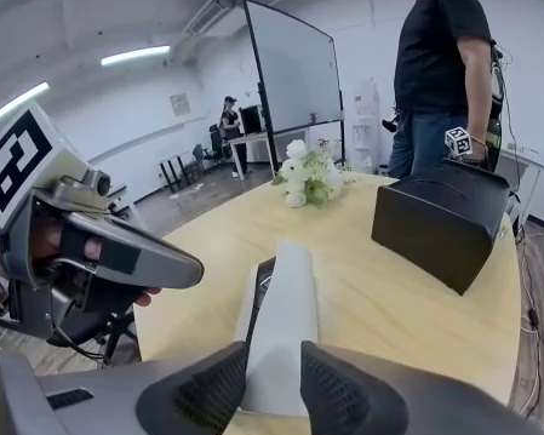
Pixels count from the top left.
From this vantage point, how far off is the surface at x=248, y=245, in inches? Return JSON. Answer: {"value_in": 12.3}
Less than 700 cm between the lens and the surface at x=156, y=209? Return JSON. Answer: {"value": true}
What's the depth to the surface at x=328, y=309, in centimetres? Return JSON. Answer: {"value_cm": 17.2}
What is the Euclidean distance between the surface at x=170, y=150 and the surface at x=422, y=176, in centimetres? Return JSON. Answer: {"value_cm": 560.1}
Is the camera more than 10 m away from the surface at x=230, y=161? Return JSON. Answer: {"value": false}
